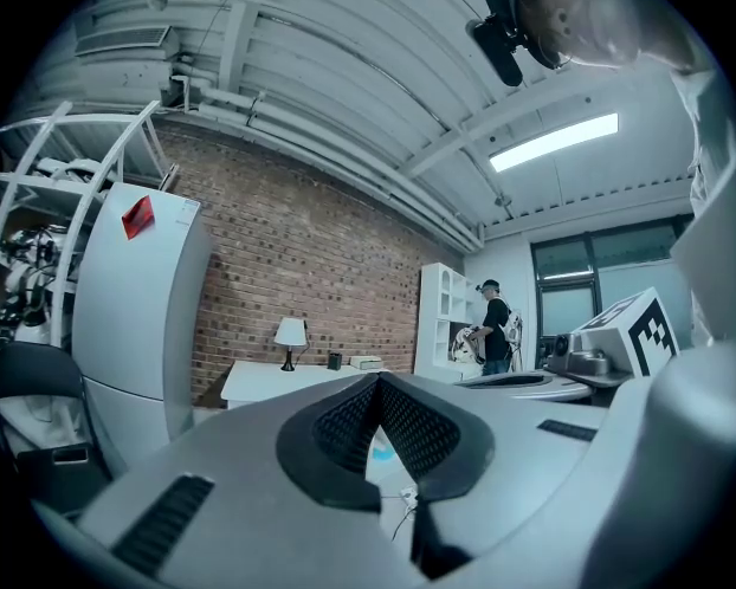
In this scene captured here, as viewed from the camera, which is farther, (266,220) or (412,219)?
(412,219)

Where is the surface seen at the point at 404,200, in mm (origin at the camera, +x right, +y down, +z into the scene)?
(408, -1072, 1869)

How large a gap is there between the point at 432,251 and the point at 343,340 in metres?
1.802

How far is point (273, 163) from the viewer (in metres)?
1.270

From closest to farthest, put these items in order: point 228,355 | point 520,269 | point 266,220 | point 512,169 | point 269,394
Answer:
point 269,394
point 228,355
point 266,220
point 512,169
point 520,269

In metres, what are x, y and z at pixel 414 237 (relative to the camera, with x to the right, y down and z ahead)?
(0.620, -0.763, 2.266)

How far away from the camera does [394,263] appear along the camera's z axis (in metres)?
2.016

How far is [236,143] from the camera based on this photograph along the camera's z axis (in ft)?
3.470

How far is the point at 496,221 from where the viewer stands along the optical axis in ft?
8.257

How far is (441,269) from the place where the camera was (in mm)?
2019

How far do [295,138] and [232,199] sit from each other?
70.4cm

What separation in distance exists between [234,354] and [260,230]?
94.2 centimetres

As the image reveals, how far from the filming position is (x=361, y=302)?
5.661 ft

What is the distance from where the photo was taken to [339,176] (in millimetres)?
1629

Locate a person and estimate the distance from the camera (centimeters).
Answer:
[496, 325], 141.8 centimeters

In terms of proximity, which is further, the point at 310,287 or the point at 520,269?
the point at 520,269

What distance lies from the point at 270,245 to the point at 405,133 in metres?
1.643

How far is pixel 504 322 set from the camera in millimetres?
1391
